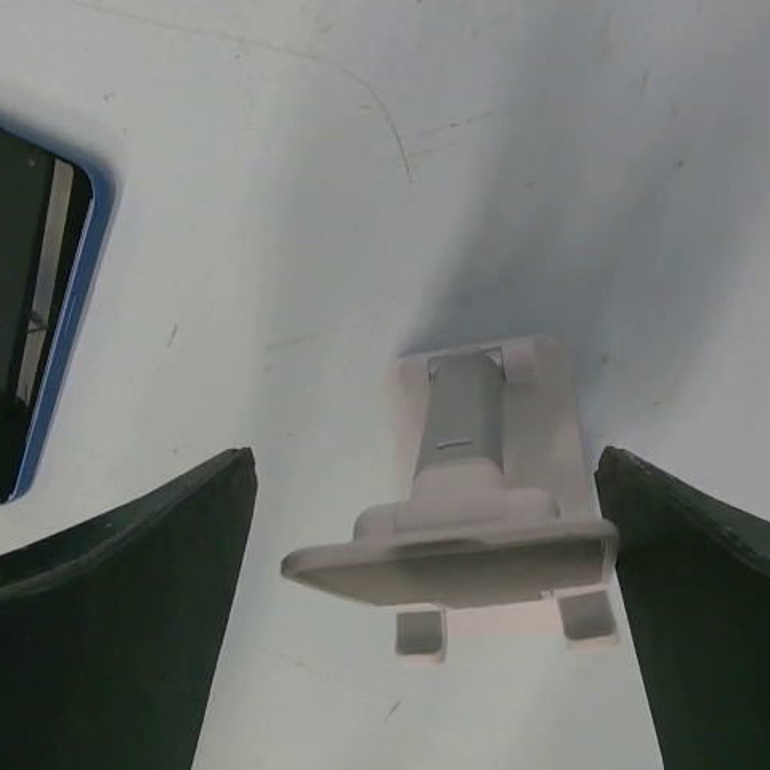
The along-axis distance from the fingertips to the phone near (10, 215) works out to 4.4 inches.
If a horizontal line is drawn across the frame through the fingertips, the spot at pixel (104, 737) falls below it.
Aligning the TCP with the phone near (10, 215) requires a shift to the left.
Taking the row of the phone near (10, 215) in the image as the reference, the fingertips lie below it.
